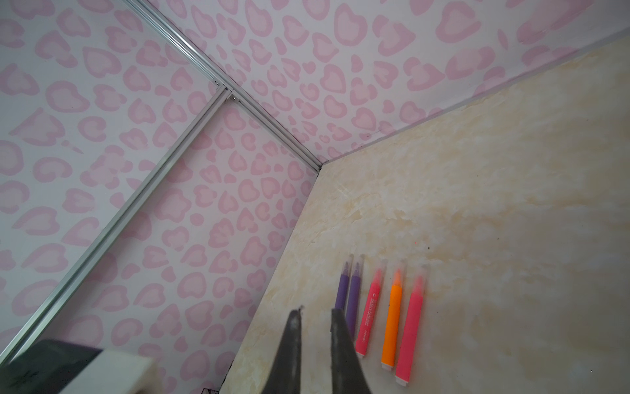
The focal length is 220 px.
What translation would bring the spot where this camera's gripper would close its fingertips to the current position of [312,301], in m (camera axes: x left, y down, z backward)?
(0.000, 0.150, -0.361)

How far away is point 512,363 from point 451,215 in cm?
17.3

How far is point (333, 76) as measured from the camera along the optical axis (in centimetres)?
54.7

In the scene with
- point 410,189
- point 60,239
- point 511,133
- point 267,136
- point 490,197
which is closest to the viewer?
point 490,197

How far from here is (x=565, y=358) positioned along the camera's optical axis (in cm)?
18.4

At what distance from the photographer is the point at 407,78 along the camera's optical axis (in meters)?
0.475

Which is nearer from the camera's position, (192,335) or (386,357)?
(386,357)

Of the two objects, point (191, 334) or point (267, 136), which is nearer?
point (191, 334)

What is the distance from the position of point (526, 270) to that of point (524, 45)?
0.348 meters

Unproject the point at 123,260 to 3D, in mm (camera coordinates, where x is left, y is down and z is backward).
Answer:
(466, 142, -539)

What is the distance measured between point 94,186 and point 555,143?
86.3 centimetres

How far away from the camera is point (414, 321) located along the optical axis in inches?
11.07

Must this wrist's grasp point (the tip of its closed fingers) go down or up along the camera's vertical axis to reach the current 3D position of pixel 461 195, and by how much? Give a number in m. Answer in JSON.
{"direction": "up", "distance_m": 0.054}

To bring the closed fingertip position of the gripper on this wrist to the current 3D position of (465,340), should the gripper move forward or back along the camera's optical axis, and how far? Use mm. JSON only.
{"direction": "forward", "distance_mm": 145}

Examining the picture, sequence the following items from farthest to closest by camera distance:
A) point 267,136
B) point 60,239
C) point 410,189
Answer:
1. point 267,136
2. point 60,239
3. point 410,189

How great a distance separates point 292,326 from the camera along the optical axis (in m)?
0.082

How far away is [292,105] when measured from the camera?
685 mm

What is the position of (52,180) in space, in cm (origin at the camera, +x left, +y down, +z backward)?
(57.8, -3.7, -48.6)

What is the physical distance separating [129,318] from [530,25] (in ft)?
3.145

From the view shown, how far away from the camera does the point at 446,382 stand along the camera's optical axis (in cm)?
23.3

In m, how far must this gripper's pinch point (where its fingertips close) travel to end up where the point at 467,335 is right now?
0.241

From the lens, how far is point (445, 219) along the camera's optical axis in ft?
1.092

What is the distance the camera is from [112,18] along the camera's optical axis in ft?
1.878

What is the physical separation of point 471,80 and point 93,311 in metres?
0.932

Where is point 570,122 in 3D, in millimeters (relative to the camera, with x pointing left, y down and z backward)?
(-322, -88, -275)

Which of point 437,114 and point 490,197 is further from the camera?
point 437,114

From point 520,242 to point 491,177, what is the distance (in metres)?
0.101
